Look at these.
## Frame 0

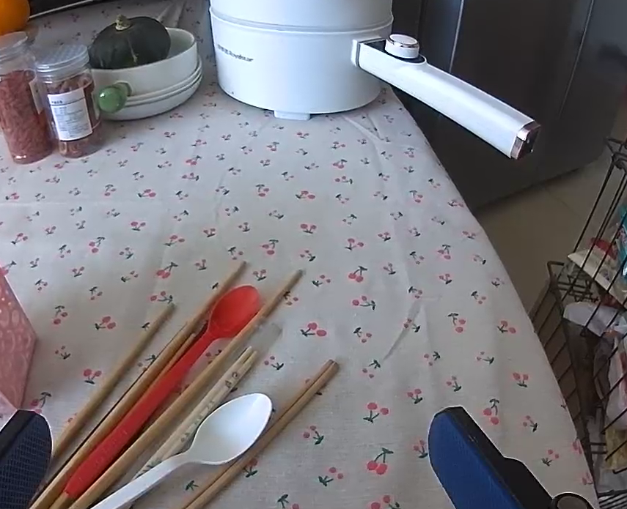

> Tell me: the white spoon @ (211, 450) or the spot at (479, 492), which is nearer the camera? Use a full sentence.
Between the white spoon @ (211, 450) and the spot at (479, 492), the one more in the foreground is the spot at (479, 492).
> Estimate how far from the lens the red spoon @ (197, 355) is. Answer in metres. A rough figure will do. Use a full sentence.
The red spoon @ (197, 355) lies at roughly 0.28 metres from the camera.
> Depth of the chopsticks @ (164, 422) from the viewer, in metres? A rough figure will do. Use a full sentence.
Relative to the camera, the chopsticks @ (164, 422) sit at a depth of 0.24 metres.
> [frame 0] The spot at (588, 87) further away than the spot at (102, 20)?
Yes
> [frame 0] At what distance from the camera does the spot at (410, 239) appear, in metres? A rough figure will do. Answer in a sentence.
The distance from the camera to the spot at (410, 239) comes out to 0.39 metres.
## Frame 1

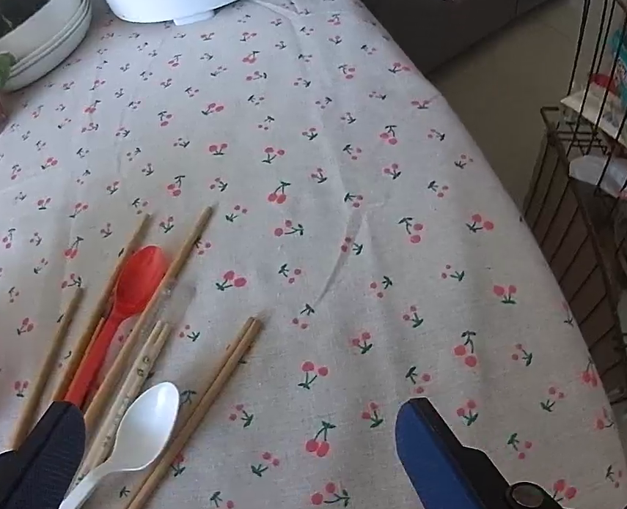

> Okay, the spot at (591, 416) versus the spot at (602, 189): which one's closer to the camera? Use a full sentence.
Checking the spot at (591, 416) against the spot at (602, 189), the one with less depth is the spot at (591, 416).
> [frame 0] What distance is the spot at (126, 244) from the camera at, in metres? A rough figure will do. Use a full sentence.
From where the picture was taken, the spot at (126, 244) is about 0.36 metres away.
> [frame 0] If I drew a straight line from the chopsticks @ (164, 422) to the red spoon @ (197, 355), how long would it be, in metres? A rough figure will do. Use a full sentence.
The red spoon @ (197, 355) lies at a distance from the chopsticks @ (164, 422) of about 0.05 metres.
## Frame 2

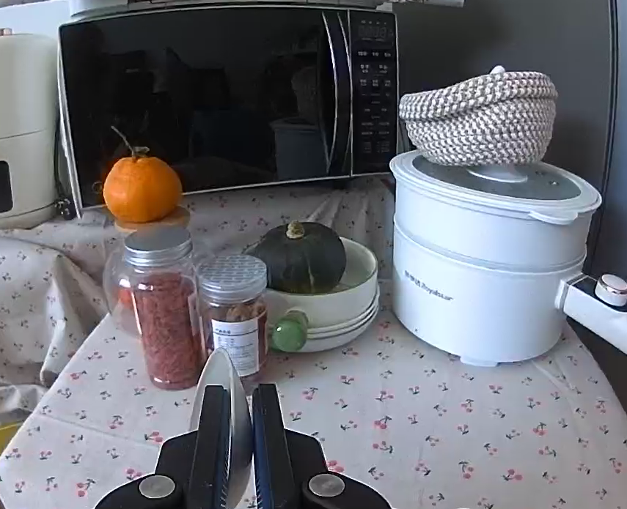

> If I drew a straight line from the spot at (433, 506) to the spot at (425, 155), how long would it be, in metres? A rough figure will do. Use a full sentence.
As the crow flies, the spot at (433, 506) to the spot at (425, 155) is 0.34 metres.
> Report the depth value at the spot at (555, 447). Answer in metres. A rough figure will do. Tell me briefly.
The spot at (555, 447) sits 0.33 metres from the camera.
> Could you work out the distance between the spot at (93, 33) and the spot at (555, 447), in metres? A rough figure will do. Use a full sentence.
From the spot at (93, 33) to the spot at (555, 447) it is 0.64 metres.
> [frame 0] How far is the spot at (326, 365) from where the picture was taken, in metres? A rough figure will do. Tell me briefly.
The depth of the spot at (326, 365) is 0.29 metres.
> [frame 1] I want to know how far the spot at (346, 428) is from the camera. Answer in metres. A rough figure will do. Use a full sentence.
The spot at (346, 428) lies at roughly 0.21 metres from the camera.
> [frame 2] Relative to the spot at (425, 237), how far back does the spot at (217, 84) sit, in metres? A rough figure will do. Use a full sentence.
The depth offset of the spot at (217, 84) relative to the spot at (425, 237) is 0.10 metres.
